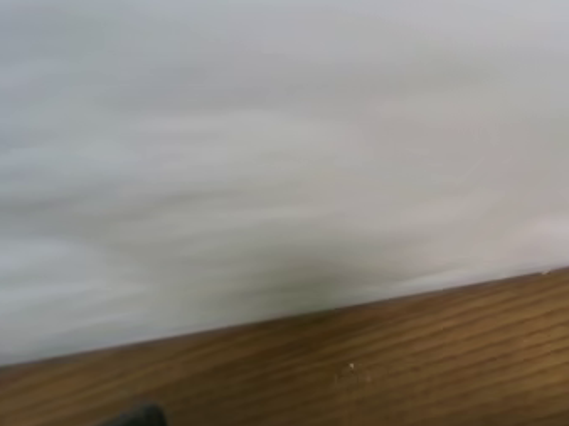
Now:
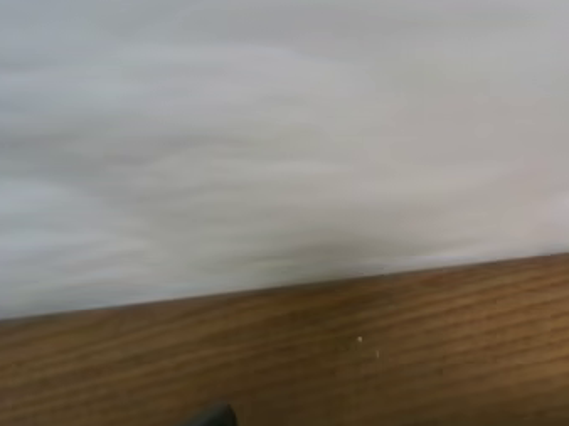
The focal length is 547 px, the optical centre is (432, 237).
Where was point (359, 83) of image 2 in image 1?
[341, 136]
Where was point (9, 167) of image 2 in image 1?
[19, 226]
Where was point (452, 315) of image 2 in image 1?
[436, 338]
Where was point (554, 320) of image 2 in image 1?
[530, 337]
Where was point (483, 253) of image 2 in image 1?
[463, 277]
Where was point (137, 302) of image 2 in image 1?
[139, 341]
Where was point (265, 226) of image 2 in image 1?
[258, 265]
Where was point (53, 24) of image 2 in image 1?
[61, 101]
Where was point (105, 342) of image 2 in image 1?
[111, 381]
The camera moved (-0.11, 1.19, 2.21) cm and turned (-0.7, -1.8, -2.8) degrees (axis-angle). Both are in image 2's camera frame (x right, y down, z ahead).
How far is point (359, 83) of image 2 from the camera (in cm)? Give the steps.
In image 1: (341, 136)
Lens distortion: small
Without the rotation = (341, 136) rotated by (0.7, 1.8, 2.8) degrees = (364, 126)
Shift in y = 126 - 83 = 43 px
Pixels from centre = 126 - 237 = -111 px
Depth = (focal length * move down - pixels from centre * move ahead) / shift = (547 * 1.19 - (-111) * 2.21) / 43 = (650.93 - (-245.31)) / 43 = 896.24 / 43 = 20.8 cm
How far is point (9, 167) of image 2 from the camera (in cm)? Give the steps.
In image 1: (19, 226)
Lens distortion: small
Without the rotation = (19, 226) rotated by (0.7, 1.8, 2.8) degrees = (46, 200)
Shift in x = 46 - 9 = 37 px
Pixels from centre = 46 - 432 = -386 px
Depth = (focal length * move right - pixels from centre * move ahead) / shift = (547 * (-0.11) - (-386) * 2.21) / 37 = (-60.17 - (-853.06)) / 37 = 792.89 / 37 = 21.4 cm
